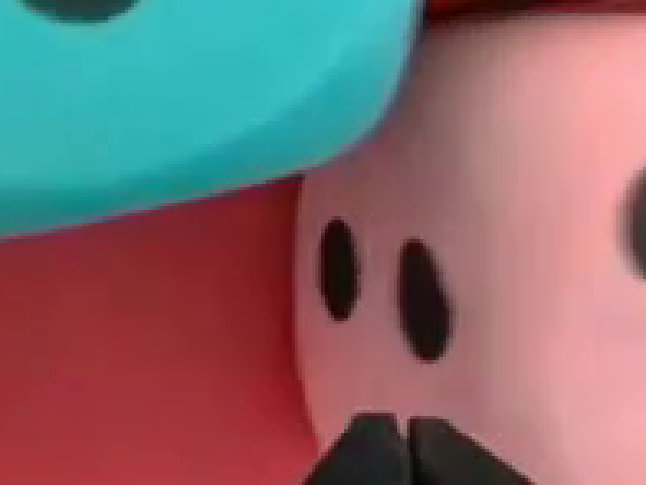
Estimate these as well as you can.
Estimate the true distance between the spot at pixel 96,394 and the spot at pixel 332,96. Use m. 0.085 m
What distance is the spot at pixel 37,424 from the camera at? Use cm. 16.9 cm
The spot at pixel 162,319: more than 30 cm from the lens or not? no
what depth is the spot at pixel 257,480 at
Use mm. 184 mm
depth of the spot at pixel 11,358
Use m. 0.168 m
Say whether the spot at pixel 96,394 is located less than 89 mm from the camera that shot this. no
